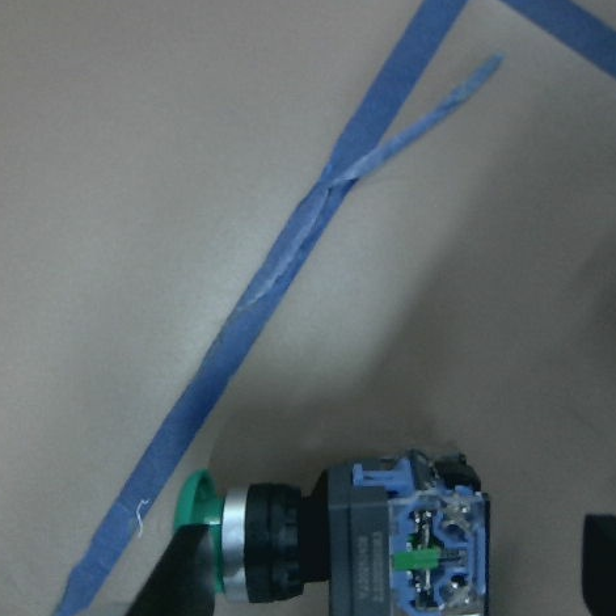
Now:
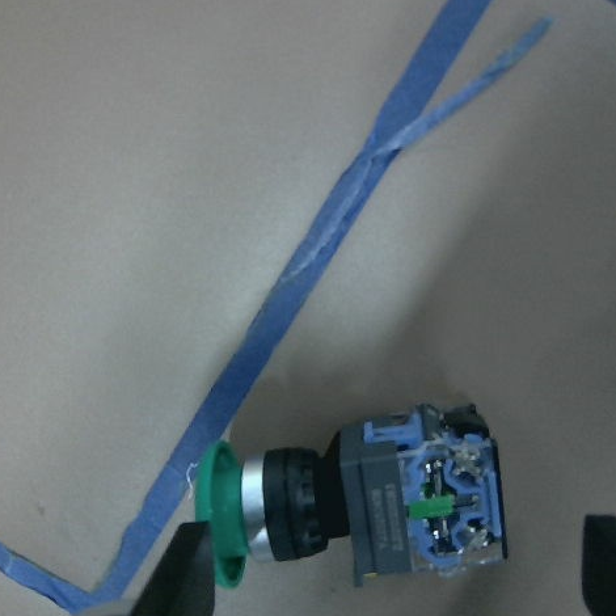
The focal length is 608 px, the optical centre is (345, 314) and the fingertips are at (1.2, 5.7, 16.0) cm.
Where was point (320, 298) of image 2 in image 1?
[276, 327]
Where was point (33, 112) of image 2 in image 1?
out of view
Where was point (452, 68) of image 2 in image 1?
[408, 101]
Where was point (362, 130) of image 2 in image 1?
[319, 160]
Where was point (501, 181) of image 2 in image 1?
[457, 211]
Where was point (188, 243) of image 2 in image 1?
[141, 271]
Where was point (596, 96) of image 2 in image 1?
[548, 130]
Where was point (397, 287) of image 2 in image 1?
[358, 317]
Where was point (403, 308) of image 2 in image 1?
[361, 338]
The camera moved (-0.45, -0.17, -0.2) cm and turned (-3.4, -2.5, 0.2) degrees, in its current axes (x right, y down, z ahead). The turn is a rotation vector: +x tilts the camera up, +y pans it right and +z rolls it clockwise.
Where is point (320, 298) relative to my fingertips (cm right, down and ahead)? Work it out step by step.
Match in image 1: (276, 327)
Lens distortion: small
With the camera's turn undone = (276, 327) rotated by (3.4, 2.5, -0.2) degrees = (303, 291)
Disparity in x = 303 − 320 = -17 px
Pixels from centre = 303 − 345 = -42 px
Depth = (focal length × move right − pixels from centre × move ahead) / disparity = (608 × (-0.45) − (-42) × (-0.2)) / (-17) = (-273.6 − 8.4) / (-17) = -282 / (-17) = 16.6 cm
Right of the camera = (x − centre x) × depth / focal length = (320 − 345) × 16.6 / 608 = -0.7 cm
Down from the camera = (y − centre y) × depth / focal length = (298 − 314) × 16.6 / 608 = -0.4 cm
From the fingertips = (right, down, depth) − fingertips = (-0.7, -0.4, 16.6) − (1.2, 5.7, 16.0) = (-1.9, -6.1, 0.6) cm
Would the fingertips close on that exact spot? no
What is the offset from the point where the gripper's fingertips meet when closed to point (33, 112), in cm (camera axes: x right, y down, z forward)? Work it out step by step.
Match in image 1: out of view, so can't triangulate
Estimated depth ≈ 16.9 cm
Right of the camera = (x − centre x) × depth / focal length = (33 − 345) × 16.9 / 608 = -8.7 cm
Down from the camera = (y − centre y) × depth / focal length = (112 − 314) × 16.9 / 608 = -5.6 cm
From the fingertips = (right, down, depth) − fingertips = (-8.7, -5.6, 16.9) − (1.2, 5.7, 16.0) = (-9.9, -11.3, 0.9) cm
Would the fingertips close on that exact spot? no
